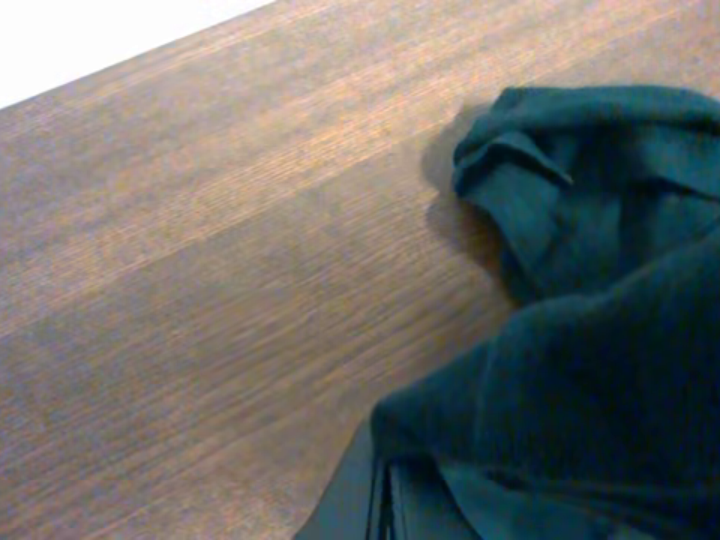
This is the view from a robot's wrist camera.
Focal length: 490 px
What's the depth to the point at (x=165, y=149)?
The point at (x=165, y=149) sits about 27.9 cm away.
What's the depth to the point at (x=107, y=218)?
The point at (x=107, y=218) sits about 26.3 cm away.
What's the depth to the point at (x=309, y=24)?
The point at (x=309, y=24) sits about 31.0 cm away.
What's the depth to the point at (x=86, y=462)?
The point at (x=86, y=462) sits about 21.1 cm away.
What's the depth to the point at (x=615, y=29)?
The point at (x=615, y=29) sits about 28.6 cm away.
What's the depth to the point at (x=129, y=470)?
The point at (x=129, y=470) sits about 20.8 cm away.
